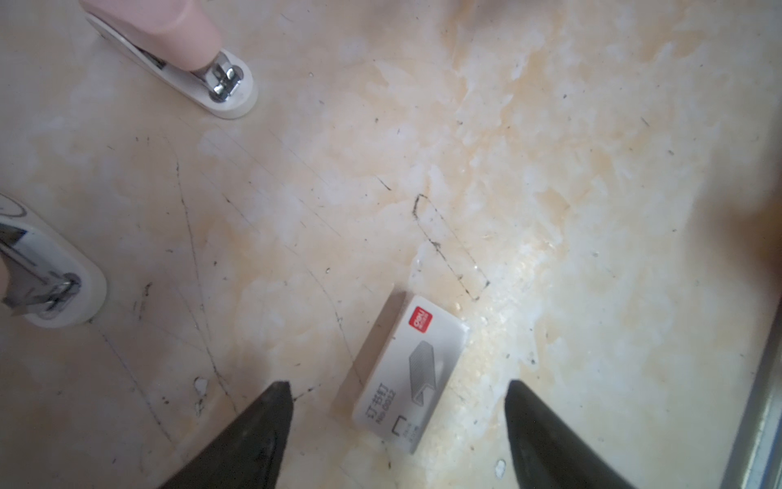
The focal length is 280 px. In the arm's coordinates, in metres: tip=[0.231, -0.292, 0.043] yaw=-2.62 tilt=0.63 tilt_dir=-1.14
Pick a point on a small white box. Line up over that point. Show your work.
Small white box: pixel (427, 338)
Spot straight below the gripper: (390, 379)
Gap right in the image ≈ 0.017 m
Gap up in the image ≈ 0.016 m
Image right, in the arm's axes = (cos(yaw), sin(yaw)) = (cos(-2.62), sin(-2.62)) = (-0.867, -0.498)
Image up, in the arm's axes = (-sin(yaw), cos(yaw)) = (0.498, -0.867)
Move = gap right · image right + gap up · image up = 0.017 · (-0.867, -0.498) + 0.016 · (0.498, -0.867) = (-0.007, -0.022) m
Goal = tip + move = (0.231, -0.292) + (-0.007, -0.022) = (0.224, -0.314) m
Distance to move = √((-0.007)² + (-0.022)²) = 0.023 m
Already lined up (within 0.02 m)? 0.023 ≥ 0.02, so no
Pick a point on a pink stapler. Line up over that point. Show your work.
Pink stapler: pixel (164, 33)
Spot straight below the gripper: (390, 379)
Gap right in the image ≈ -0.081 m
Gap up in the image ≈ 0.118 m
Image right, in the arm's axes = (cos(yaw), sin(yaw)) = (cos(-2.62), sin(-2.62)) = (-0.867, -0.498)
Image up, in the arm's axes = (-sin(yaw), cos(yaw)) = (0.498, -0.867)
Move = gap right · image right + gap up · image up = -0.081 · (-0.867, -0.498) + 0.118 · (0.498, -0.867) = (0.129, -0.062) m
Goal = tip + move = (0.231, -0.292) + (0.129, -0.062) = (0.360, -0.354) m
Distance to move = √(0.129² + (-0.062)²) = 0.143 m
Already lined up (within 0.02 m)? 0.143 ≥ 0.02, so no
